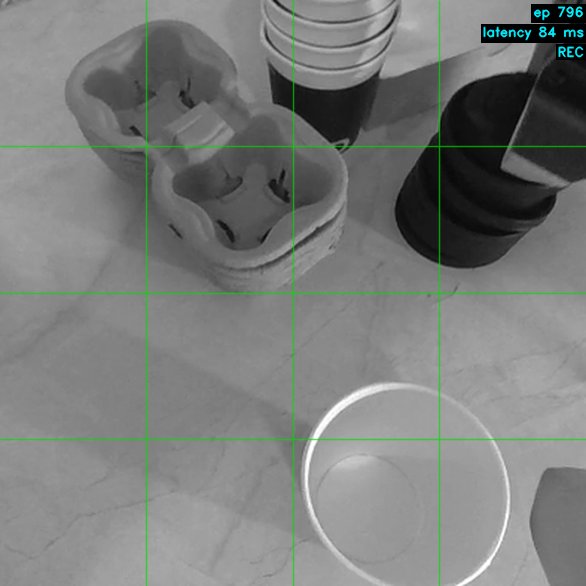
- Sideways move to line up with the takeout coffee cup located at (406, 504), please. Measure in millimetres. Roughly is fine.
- right 102mm
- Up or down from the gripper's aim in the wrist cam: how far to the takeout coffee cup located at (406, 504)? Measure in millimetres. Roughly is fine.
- down 199mm
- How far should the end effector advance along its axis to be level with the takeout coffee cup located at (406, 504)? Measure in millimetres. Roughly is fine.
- ~184mm
